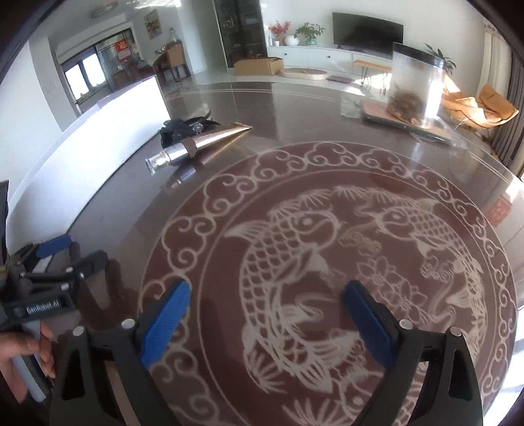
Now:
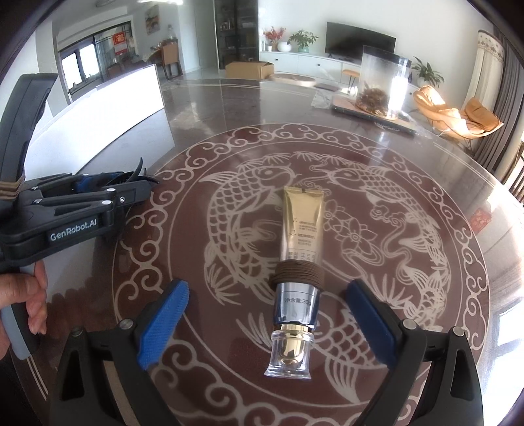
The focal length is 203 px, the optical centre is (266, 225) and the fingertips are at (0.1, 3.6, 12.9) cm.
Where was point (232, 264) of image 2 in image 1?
[275, 351]
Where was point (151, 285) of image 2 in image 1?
[186, 370]
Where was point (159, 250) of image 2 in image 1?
[188, 330]
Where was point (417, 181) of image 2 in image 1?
[462, 212]
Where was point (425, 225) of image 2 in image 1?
[470, 272]
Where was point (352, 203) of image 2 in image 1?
[402, 259]
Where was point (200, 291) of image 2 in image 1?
[242, 379]
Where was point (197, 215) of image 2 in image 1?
[228, 288]
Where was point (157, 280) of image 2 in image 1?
[192, 365]
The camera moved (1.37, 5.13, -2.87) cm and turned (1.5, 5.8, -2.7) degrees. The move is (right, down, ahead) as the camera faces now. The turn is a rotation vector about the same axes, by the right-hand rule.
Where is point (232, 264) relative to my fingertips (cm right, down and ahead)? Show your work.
In image 1: (275, 351)
Lens distortion: too large to triangulate
Depth: about 12.9 cm
Right of the camera = (x - centre x) * depth / focal length = (232 - 266) * 12.9 / 203 = -2.2 cm
Down from the camera = (y - centre y) * depth / focal length = (264 - 225) * 12.9 / 203 = 2.5 cm
Offset = (right, down, depth) - fingertips = (-2.2, 2.5, 12.9) - (0.1, 3.6, 12.9) = (-2.3, -1.1, 0.0) cm
Would closing now pinch that exact spot? maybe
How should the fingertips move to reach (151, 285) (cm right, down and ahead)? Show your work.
In image 1: (186, 370)
Lens distortion: too large to triangulate
Depth: about 11.8 cm
Right of the camera: about -7.8 cm
Down from the camera: about 4.1 cm
Offset = (right, down, depth) - fingertips = (-7.8, 4.1, 11.8) - (0.1, 3.6, 12.9) = (-7.9, 0.5, -1.1) cm
Would closing now pinch that exact spot? no
